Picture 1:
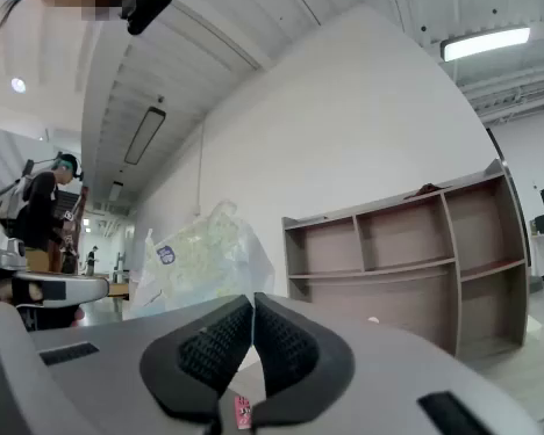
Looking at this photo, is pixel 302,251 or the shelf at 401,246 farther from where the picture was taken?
Pixel 302,251

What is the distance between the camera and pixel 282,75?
About 119.4 cm

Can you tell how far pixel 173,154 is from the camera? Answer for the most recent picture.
About 230.6 cm

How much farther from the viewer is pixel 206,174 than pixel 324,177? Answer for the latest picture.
About 71.2 cm

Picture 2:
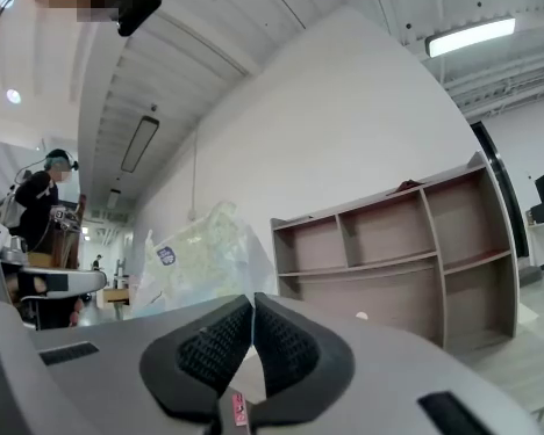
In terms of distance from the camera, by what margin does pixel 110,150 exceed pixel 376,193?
About 108.2 cm

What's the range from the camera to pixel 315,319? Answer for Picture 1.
About 7.9 cm

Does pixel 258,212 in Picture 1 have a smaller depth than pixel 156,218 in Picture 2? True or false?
True

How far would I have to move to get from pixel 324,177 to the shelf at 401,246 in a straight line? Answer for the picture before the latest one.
About 48.1 cm

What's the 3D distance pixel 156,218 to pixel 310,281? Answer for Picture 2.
About 242.4 cm

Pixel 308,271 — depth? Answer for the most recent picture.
About 80.5 cm

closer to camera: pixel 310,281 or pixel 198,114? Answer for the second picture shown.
Pixel 310,281

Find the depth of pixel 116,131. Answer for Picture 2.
About 160.4 cm

